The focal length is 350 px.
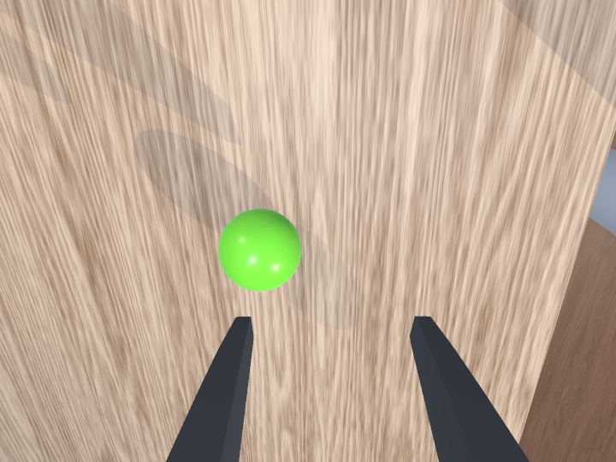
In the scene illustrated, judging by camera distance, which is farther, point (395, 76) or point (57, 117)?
point (57, 117)

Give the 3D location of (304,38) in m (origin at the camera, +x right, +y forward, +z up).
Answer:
(-0.002, 0.161, 0.088)

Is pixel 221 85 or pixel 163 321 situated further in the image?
pixel 163 321

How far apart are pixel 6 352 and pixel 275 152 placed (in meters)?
0.311

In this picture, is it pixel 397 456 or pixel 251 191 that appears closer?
pixel 251 191

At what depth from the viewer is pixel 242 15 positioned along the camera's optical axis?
0.536 ft

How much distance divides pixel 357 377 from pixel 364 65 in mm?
184

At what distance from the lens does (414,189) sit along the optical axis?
176mm

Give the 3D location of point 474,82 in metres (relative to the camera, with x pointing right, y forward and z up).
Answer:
(0.072, 0.153, 0.064)

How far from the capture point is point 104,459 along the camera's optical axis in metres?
0.340

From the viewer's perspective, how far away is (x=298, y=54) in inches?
6.48

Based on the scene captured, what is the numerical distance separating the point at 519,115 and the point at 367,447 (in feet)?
0.763

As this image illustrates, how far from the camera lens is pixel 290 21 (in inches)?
6.30

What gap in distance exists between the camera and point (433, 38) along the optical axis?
0.150 m

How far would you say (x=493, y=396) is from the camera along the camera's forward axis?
0.213 m

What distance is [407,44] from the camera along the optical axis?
0.503ft

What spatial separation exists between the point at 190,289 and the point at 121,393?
13.7cm
